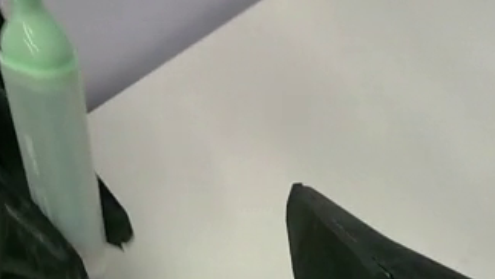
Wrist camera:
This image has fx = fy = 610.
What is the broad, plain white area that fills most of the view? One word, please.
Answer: Surface
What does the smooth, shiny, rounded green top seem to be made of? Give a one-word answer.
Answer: Plastic
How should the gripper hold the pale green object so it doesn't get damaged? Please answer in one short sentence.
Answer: Grip it gently but firmly around its body, without squeezing too hard.
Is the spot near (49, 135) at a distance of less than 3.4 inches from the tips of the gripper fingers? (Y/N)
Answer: Y
